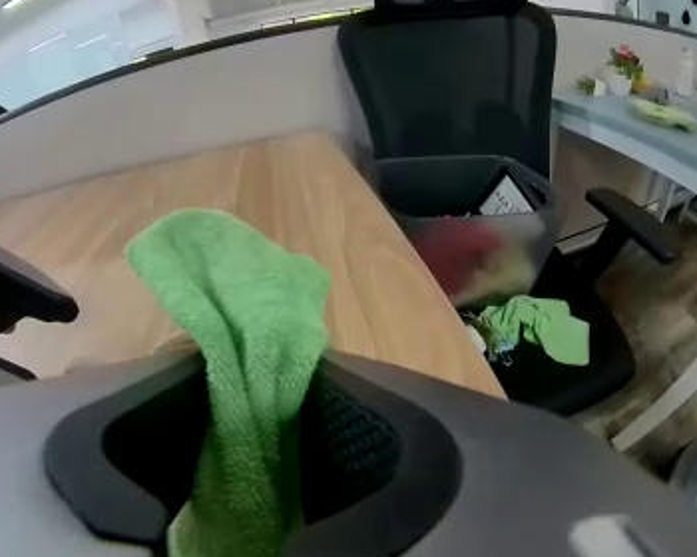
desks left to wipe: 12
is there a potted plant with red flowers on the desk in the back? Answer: yes, there is
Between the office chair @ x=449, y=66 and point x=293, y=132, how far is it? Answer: 40.0 centimeters
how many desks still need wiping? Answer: there are 12 desks left to wipe.
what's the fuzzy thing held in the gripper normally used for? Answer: wiping and cleaning surfaces
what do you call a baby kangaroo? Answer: a joey
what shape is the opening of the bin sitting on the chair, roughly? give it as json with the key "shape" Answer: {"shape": "rounded rectangle"}
